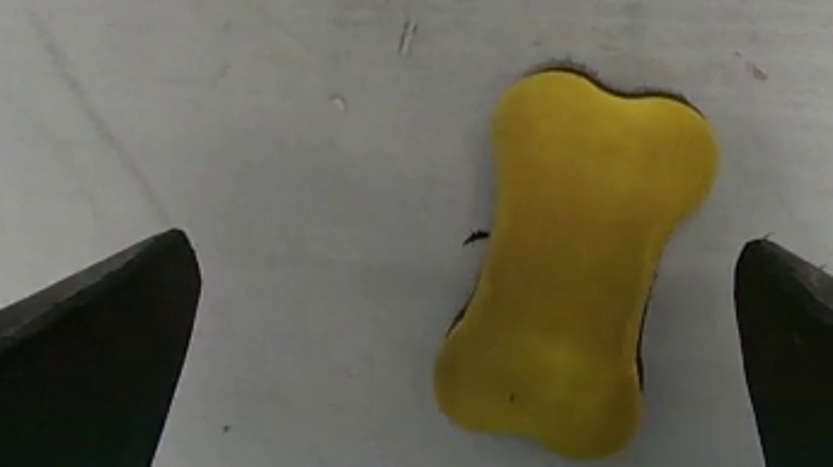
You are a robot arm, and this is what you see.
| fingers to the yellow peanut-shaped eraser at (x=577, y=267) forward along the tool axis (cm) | 1.1 |
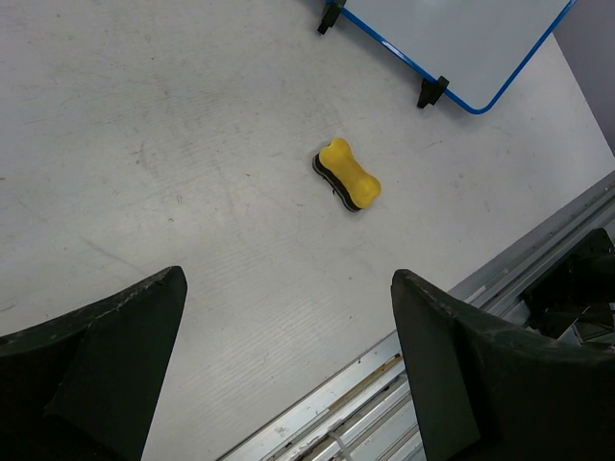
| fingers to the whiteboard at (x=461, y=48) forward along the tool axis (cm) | 34.9 |
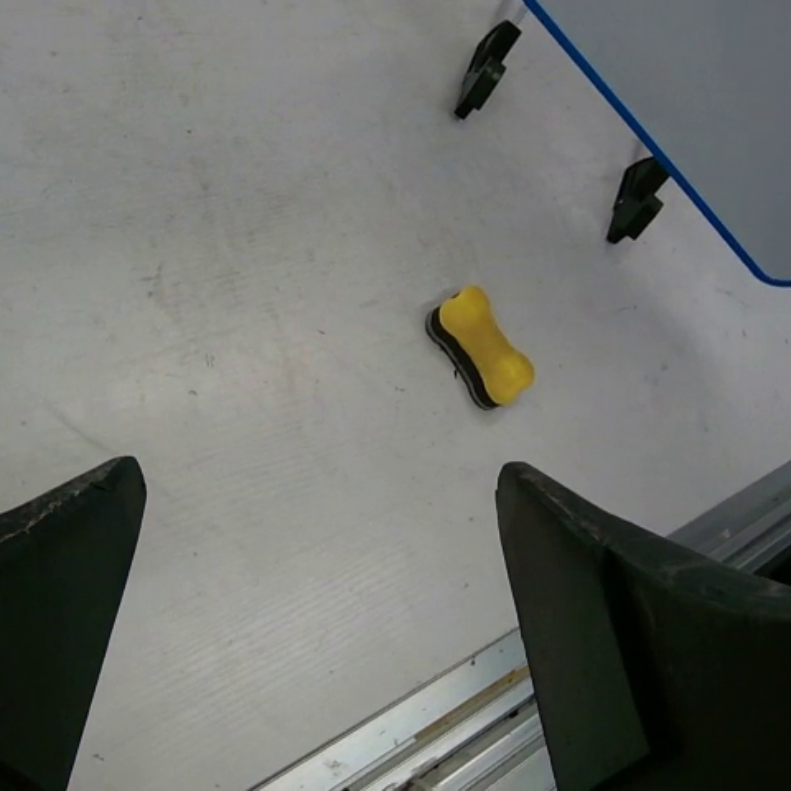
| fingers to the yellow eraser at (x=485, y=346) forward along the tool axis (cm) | 18.8 |
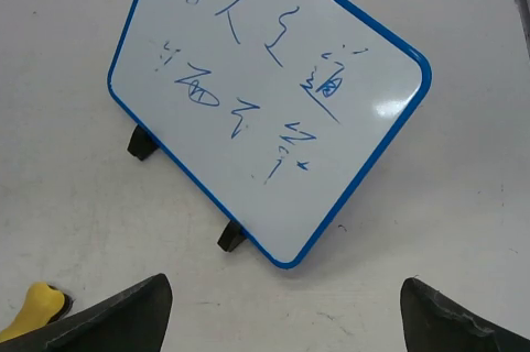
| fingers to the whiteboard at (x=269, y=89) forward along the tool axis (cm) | 24.7 |
